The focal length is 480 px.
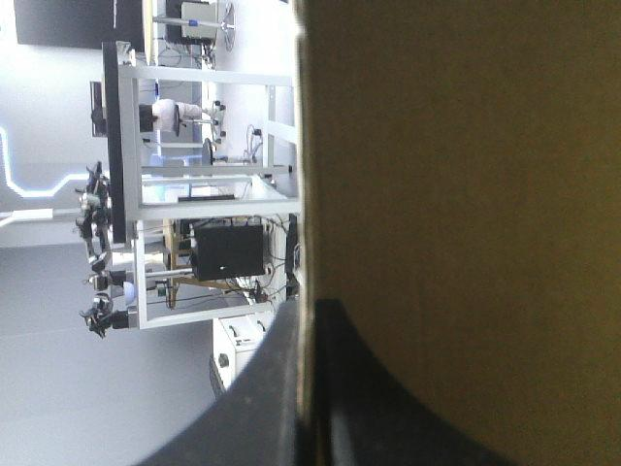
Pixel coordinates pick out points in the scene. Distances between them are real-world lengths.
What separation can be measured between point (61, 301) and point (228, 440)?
13.071 ft

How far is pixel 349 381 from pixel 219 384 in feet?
8.37

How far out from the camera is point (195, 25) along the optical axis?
4.52m

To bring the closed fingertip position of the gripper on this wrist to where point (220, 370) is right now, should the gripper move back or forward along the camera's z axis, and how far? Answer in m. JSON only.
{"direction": "forward", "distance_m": 2.295}

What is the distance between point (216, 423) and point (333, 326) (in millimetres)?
36

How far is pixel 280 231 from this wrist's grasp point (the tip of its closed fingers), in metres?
2.63

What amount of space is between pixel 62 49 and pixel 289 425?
15.309ft

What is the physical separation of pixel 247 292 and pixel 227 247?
513mm

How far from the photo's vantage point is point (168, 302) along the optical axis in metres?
3.30

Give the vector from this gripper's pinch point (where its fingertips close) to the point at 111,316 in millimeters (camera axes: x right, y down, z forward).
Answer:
(-1110, 577, 2624)

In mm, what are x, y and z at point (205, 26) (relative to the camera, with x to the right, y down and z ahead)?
(-953, -1720, 4551)

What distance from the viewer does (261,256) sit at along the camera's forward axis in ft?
9.65

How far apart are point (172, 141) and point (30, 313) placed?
1.79m

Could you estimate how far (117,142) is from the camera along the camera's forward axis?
1.78m

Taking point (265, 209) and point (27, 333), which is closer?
point (265, 209)

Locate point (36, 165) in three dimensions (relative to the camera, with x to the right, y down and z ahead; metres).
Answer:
(-2.297, -0.371, 4.126)

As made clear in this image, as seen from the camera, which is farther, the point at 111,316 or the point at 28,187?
the point at 28,187

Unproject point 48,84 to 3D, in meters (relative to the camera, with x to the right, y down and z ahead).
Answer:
(-2.164, -1.041, 4.065)

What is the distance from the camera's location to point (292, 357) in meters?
0.09

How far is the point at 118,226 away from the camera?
1.85m

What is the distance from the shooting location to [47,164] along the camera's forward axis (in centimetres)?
416.1

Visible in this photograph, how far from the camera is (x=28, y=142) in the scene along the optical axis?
4.09m

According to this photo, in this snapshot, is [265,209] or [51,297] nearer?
[265,209]

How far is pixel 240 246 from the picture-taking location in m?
2.88

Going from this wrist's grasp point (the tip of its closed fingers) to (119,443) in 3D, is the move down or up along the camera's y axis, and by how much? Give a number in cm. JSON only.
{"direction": "down", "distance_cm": 118.8}

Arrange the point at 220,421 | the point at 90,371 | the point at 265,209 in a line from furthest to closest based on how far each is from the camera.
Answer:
the point at 90,371, the point at 265,209, the point at 220,421

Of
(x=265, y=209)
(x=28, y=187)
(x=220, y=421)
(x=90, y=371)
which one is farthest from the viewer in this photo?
(x=28, y=187)
